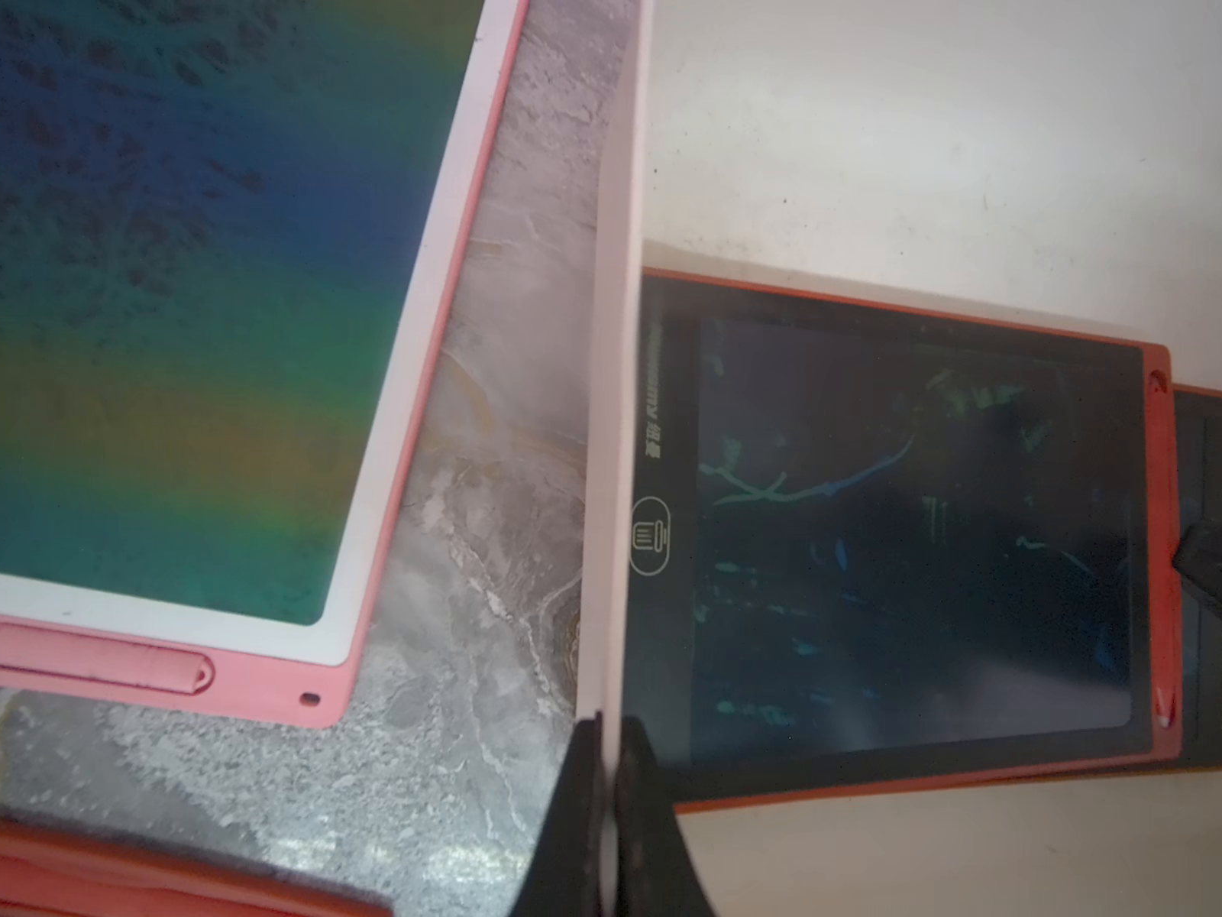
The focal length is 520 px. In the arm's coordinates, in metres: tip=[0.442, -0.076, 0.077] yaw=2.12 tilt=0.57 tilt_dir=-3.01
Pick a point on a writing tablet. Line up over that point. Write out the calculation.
Writing tablet: at (913, 541)
Going straight down, the gripper lands at: (559, 637)
Error right in the image ≈ 0.114 m
Error up in the image ≈ 0.025 m
Image right, in the arm's axes = (cos(yaw), sin(yaw)) = (cos(2.12), sin(2.12)) = (-0.522, 0.853)
Image up, in the arm's axes = (-sin(yaw), cos(yaw)) = (-0.853, -0.522)
Move = error right × image right + error up × image up = 0.114 × (-0.522, 0.853) + 0.025 × (-0.853, -0.522) = (-0.081, 0.084) m
Target = tip + move = (0.442, -0.076) + (-0.081, 0.084) = (0.361, 0.008) m
Distance to move = √((-0.081)² + 0.084²) = 0.117 m
Already lined up (within 0.02 m)? 0.117 ≥ 0.02, so no
